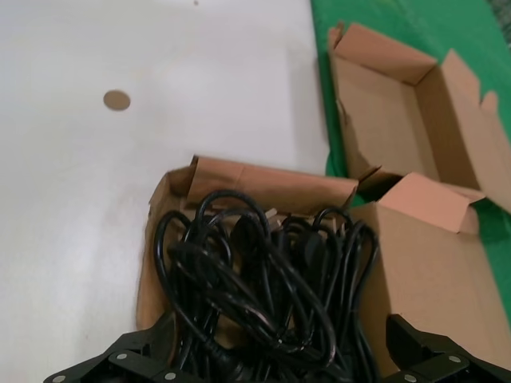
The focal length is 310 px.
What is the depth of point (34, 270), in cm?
23.6
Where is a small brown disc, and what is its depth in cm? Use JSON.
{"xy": [116, 100], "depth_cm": 32.3}
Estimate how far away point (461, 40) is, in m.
0.698
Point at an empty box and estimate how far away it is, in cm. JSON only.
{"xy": [383, 120], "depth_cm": 47.1}
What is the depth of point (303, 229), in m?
0.328
